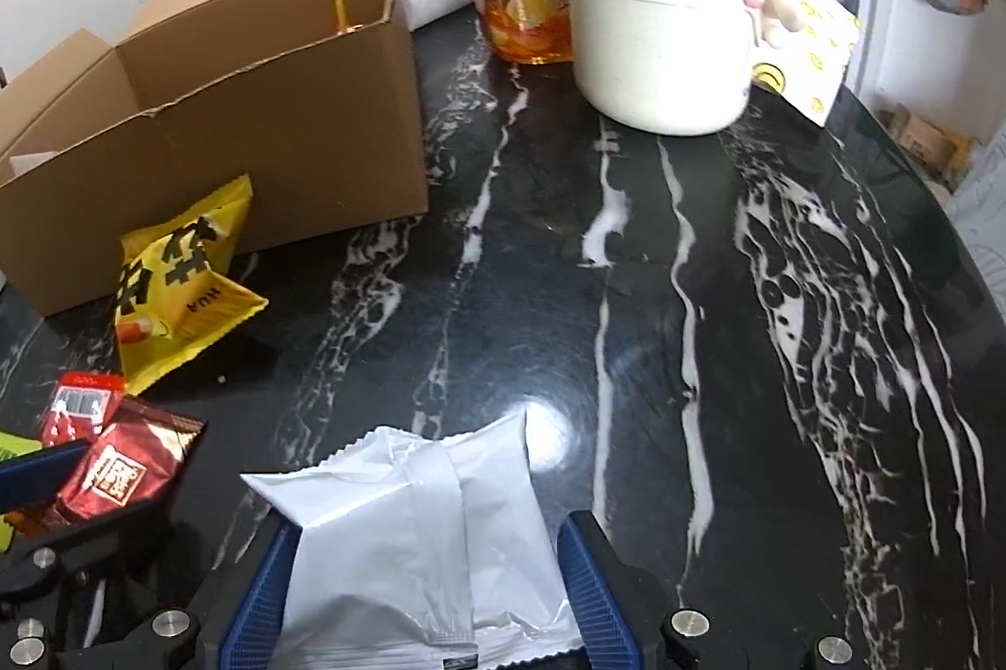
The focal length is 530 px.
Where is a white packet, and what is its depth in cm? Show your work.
Location: (378, 597)
Opposite edges: (292, 569), (465, 552)
Size in the image = √((465 - 292)² + (569 - 552)²) = 174 px
Actual size ≈ 3.5 cm
Distance = focal length × actual size / size in the image = 530 × 3.5 / 174 = 10.7 cm
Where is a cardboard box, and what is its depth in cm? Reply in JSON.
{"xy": [340, 136], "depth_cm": 18.2}
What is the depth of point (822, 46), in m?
0.21
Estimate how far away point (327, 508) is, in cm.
10.0
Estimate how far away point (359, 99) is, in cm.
17.1
